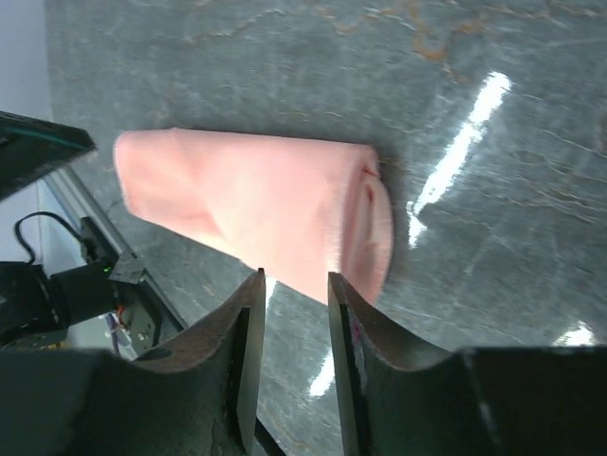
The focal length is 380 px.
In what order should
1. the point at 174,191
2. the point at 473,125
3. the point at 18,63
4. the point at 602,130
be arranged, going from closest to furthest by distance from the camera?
1. the point at 602,130
2. the point at 473,125
3. the point at 174,191
4. the point at 18,63

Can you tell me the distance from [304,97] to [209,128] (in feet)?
0.308

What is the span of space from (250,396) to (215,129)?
0.207 m

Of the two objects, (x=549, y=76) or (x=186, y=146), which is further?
(x=186, y=146)

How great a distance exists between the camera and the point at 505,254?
154 millimetres

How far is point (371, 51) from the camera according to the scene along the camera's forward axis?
0.573ft

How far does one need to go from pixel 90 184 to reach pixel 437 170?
439 mm

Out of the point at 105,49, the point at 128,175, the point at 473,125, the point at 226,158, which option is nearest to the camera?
the point at 473,125

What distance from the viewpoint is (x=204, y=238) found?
0.267m

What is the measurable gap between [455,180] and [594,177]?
1.90 inches

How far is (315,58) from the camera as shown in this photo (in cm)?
19.6

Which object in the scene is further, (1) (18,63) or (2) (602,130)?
(1) (18,63)

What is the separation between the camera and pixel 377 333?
8.7 centimetres

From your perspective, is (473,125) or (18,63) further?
(18,63)

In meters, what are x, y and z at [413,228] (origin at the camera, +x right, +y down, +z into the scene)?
(0.053, 0.000, 0.180)

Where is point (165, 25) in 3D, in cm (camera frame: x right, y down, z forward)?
(-10.4, -15.3, 28.1)

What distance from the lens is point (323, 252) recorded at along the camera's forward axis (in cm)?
18.0

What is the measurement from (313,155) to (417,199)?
0.054 m

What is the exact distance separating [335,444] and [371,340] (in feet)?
0.696

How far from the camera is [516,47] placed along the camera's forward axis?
0.137m

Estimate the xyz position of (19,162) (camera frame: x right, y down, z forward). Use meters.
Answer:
(-0.159, -0.037, 0.207)

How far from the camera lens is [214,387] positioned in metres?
0.061

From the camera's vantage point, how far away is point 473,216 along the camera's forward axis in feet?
0.525
